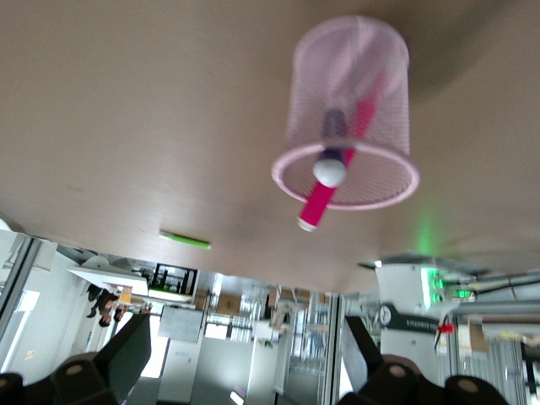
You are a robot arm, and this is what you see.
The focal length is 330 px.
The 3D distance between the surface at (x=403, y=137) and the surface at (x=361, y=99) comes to 1.3 in.
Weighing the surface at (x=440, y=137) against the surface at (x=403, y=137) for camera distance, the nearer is the surface at (x=403, y=137).
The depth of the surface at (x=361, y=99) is 7.6 in.
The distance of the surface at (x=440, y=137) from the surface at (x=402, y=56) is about 5.0 in.
